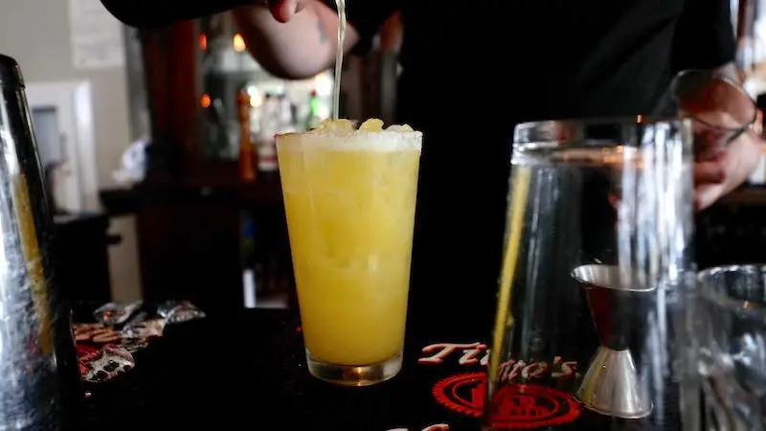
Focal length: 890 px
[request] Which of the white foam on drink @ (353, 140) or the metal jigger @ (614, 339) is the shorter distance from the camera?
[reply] That would be the metal jigger.
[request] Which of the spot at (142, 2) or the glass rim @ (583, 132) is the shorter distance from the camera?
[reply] That would be the glass rim @ (583, 132).
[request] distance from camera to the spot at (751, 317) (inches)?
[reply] The depth is 15.4 inches.
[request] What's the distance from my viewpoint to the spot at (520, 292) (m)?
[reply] It's 0.439 meters away.
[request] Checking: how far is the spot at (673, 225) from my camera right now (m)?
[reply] Somewhere near 0.419 meters.
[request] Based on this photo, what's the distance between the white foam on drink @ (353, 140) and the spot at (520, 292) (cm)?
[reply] Just about 17.6 centimeters.
